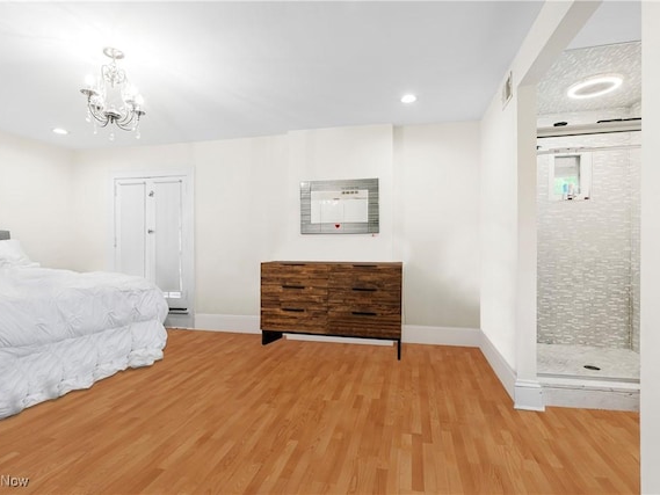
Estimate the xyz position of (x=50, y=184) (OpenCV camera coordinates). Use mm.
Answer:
(-4011, -899, 4632)

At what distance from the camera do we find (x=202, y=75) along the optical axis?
2.65m

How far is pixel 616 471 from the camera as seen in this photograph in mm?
1536

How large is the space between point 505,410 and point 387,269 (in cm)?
153

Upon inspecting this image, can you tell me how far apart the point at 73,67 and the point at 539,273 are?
4535mm

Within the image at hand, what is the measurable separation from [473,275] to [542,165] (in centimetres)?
135

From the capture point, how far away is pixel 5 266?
11.4 ft

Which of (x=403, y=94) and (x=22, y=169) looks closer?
(x=403, y=94)

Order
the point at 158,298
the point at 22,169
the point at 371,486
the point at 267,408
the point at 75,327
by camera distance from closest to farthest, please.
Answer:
the point at 371,486 → the point at 267,408 → the point at 75,327 → the point at 158,298 → the point at 22,169

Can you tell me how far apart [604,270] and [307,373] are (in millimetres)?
3014

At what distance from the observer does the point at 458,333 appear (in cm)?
365

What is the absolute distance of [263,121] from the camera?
3711mm

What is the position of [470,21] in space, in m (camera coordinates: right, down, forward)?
(0.87, -1.40, 1.96)

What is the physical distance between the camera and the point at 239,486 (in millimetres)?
1469

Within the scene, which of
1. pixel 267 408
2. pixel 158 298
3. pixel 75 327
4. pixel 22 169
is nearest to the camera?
pixel 267 408

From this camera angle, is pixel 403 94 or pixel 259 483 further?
pixel 403 94

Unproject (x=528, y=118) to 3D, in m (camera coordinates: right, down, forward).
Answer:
(1.40, -0.90, 2.21)

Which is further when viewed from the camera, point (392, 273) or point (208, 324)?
point (208, 324)

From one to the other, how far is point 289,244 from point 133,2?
268cm

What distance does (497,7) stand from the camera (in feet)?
5.98

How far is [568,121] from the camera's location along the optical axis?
3.17 metres

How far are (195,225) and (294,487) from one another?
12.4 feet

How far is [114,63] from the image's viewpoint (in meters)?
2.44
